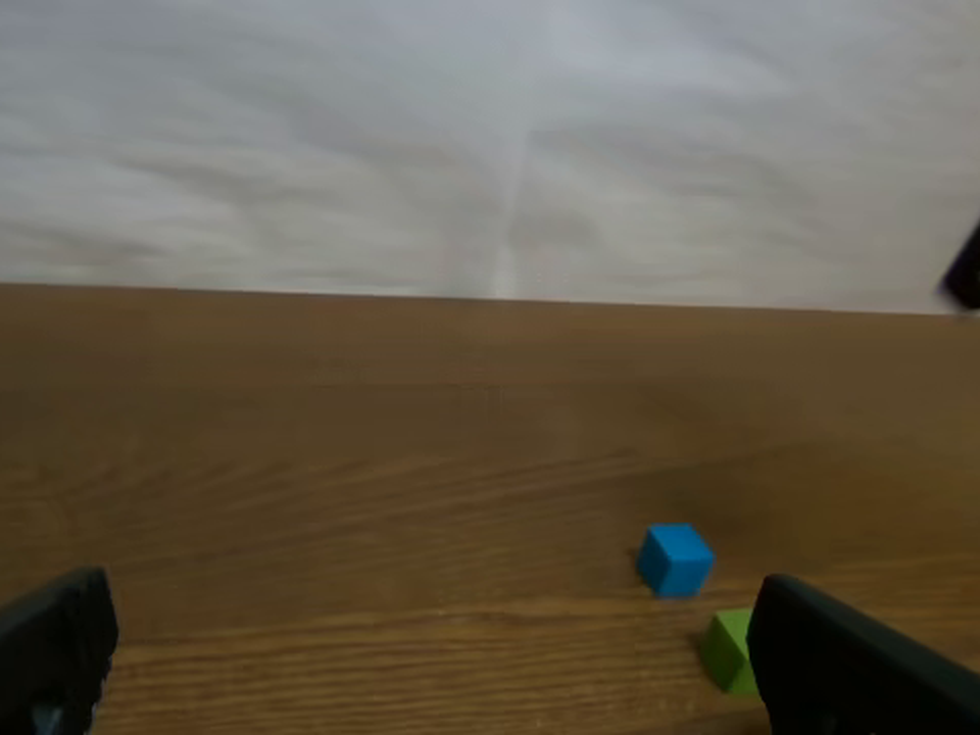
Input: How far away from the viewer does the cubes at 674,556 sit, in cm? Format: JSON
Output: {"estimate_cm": 35.1}
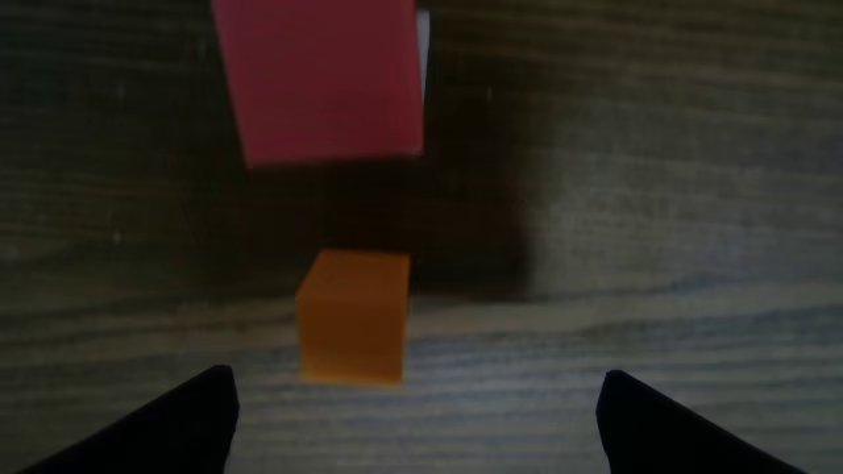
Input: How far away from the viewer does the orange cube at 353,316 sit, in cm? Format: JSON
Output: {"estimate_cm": 10.0}
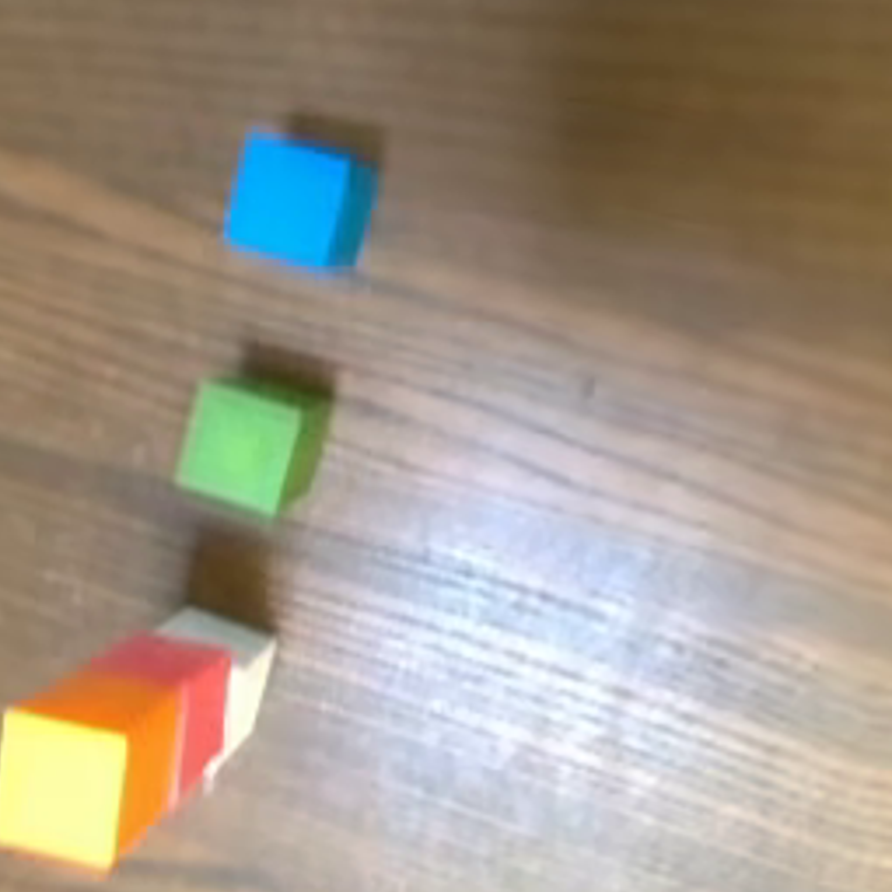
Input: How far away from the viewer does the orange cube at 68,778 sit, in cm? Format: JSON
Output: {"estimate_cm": 22.4}
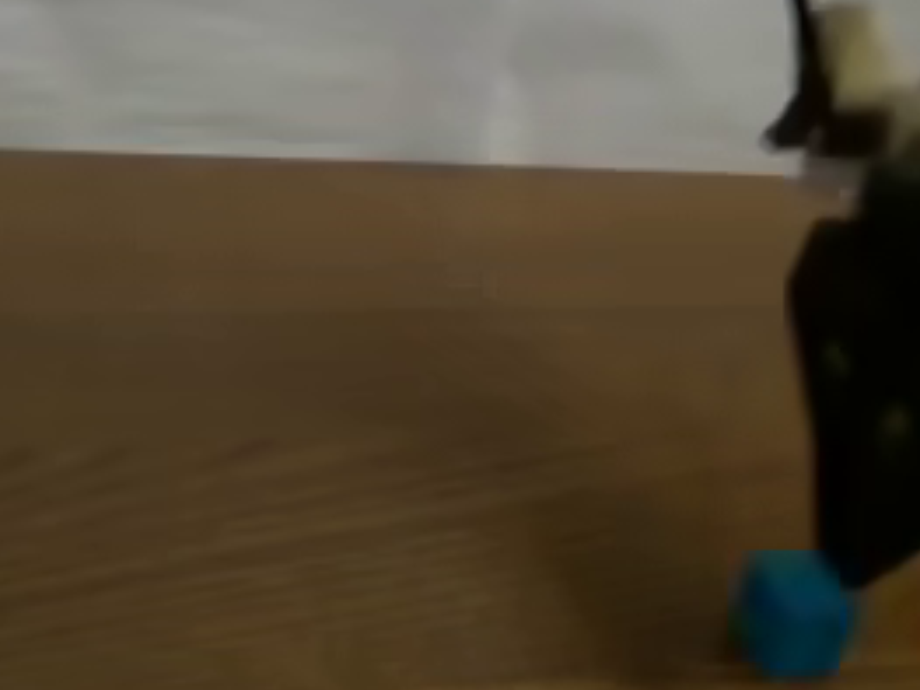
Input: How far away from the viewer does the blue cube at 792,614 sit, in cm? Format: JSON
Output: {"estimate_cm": 35.0}
